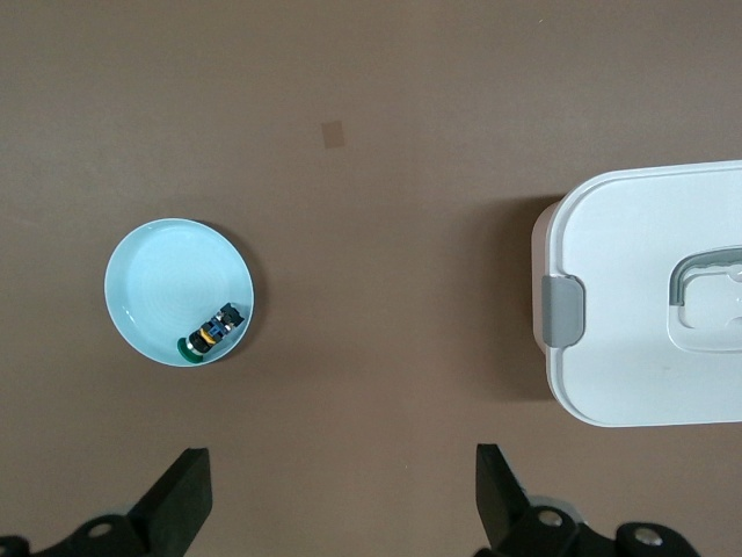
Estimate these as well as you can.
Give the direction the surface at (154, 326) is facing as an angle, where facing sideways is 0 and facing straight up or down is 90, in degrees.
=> 89
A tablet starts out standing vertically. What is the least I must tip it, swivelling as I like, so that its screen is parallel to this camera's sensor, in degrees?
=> 81
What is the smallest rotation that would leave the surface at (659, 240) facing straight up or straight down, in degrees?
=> 1
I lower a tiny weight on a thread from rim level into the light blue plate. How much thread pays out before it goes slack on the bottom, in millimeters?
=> 16
